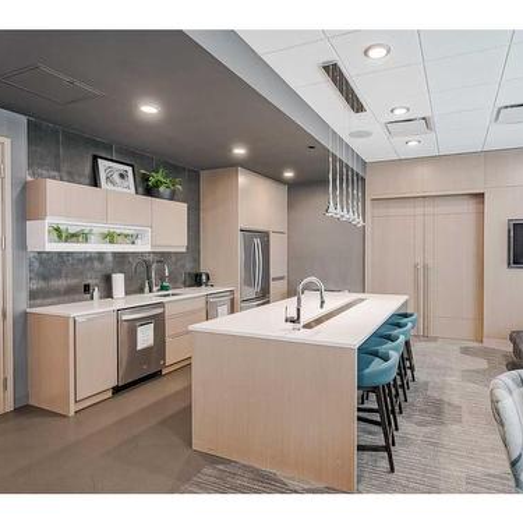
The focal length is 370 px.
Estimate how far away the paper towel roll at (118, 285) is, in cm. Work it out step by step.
Edges: (117, 272), (118, 298)
Actual span ≈ 28.8 cm
Span in the image = √((118 - 117)² + (298 - 272)²) = 26 px
Depth = focal length · actual span / span in the image = 370 · 28.8 / 26 = 409.8 cm
